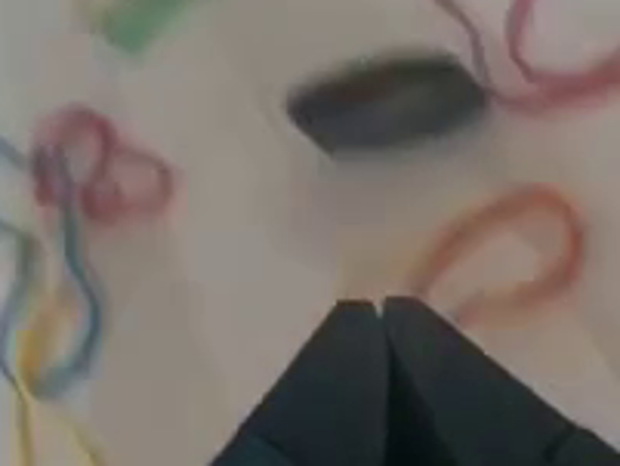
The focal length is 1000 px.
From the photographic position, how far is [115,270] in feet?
1.122

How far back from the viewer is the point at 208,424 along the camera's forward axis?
28.8 centimetres

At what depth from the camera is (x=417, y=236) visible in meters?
0.282

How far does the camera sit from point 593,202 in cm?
25.7

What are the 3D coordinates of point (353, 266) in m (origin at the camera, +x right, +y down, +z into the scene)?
(0.012, 0.009, 0.288)

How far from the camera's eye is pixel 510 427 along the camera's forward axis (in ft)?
0.248

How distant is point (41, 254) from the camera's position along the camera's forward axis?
369 millimetres

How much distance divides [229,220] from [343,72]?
6.1 cm

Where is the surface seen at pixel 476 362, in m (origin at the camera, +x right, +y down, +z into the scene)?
(0.014, 0.011, 0.088)

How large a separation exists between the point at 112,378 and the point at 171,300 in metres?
0.030

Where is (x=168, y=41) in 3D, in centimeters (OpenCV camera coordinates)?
(-5.6, -7.5, 39.1)

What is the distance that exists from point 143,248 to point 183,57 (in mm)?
84

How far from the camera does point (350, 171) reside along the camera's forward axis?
1.005ft

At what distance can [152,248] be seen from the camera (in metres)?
0.338

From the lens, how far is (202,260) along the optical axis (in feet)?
1.058

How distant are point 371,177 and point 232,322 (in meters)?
0.060
